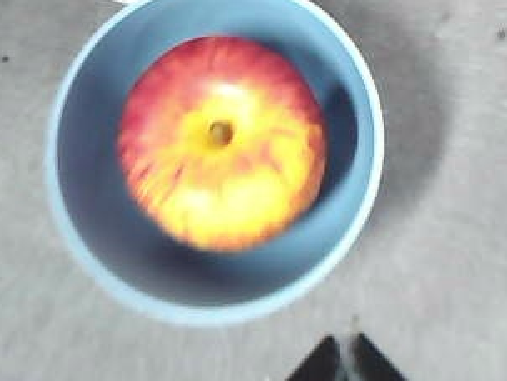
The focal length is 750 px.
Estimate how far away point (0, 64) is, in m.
0.34
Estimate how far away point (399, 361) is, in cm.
30.4
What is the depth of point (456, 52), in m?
0.32
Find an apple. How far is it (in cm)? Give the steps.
Location: (222, 144)
Opposite edges: (148, 68), (297, 216)
Size in pixels = sqrt((297 - 148)**2 + (216 - 68)**2) = 210 px
Real size ~ 7.4 cm
Depth = focal length * real size / size in pixels = 750 * 7.4 / 210 = 26.4 cm
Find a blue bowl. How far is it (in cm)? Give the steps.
Location: (170, 281)
Opposite edges: (47, 151), (382, 151)
Size in pixels = 382 - 47 = 335 px
Real size ~ 12.4 cm
Depth = focal length * real size / size in pixels = 750 * 12.4 / 335 = 27.8 cm
